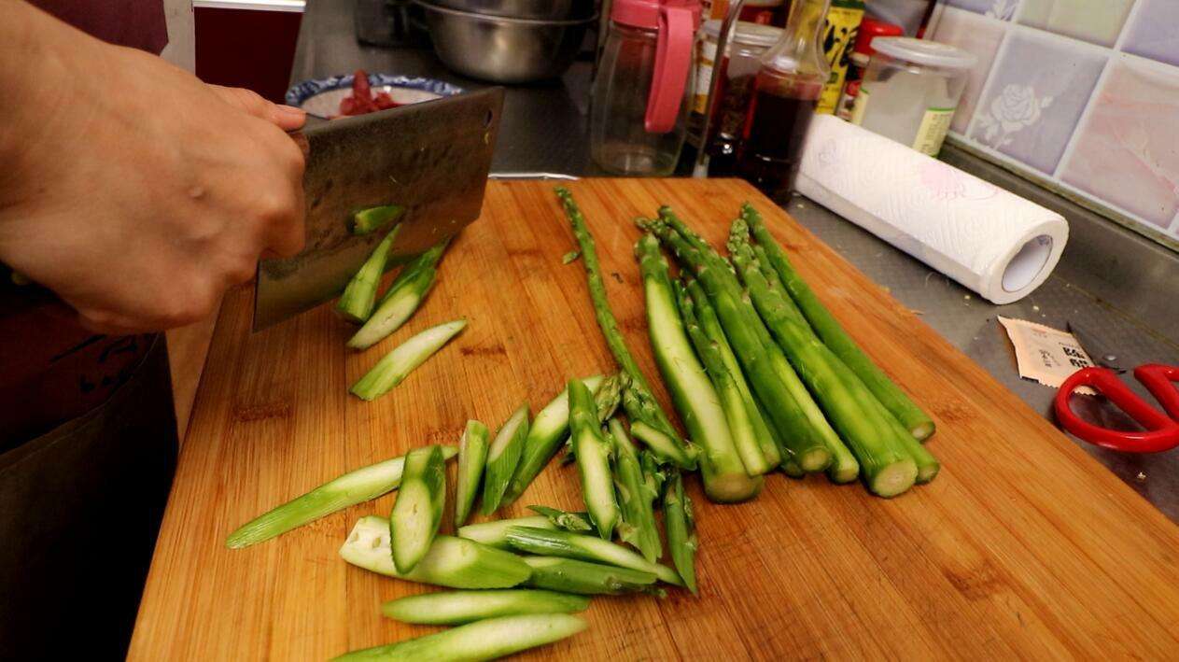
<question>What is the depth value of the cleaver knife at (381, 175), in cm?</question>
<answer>45.8 cm from the camera.</answer>
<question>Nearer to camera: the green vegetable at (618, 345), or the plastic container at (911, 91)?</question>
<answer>The green vegetable, by the look of it.</answer>
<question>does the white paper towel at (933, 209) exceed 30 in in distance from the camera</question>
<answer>No.</answer>
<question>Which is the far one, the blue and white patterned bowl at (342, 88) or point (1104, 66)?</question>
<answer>Looks like the blue and white patterned bowl at (342, 88).</answer>
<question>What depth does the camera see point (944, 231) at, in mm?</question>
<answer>Looks like 604 mm.</answer>
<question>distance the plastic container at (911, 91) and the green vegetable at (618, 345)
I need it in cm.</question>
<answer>They're about 40.3 cm apart.</answer>
